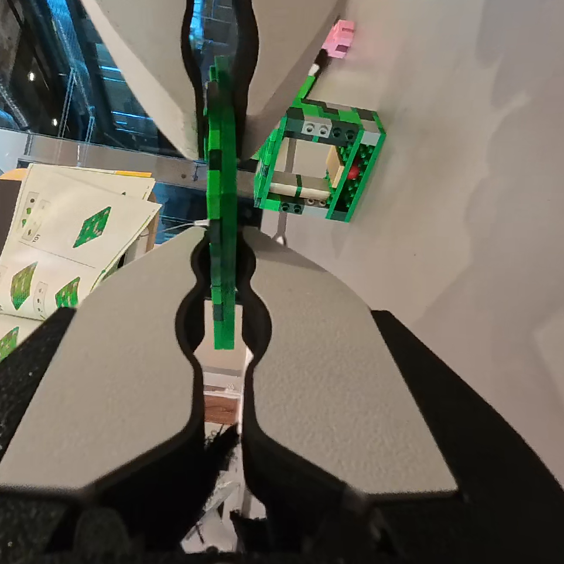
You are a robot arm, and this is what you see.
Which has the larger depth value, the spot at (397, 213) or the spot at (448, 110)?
spot at (397, 213)

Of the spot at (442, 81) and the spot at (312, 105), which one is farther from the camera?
spot at (312, 105)

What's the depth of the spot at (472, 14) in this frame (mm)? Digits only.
206

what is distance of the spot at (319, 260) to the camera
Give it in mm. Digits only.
376

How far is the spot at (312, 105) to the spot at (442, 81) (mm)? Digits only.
86

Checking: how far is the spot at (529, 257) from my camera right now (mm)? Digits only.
154

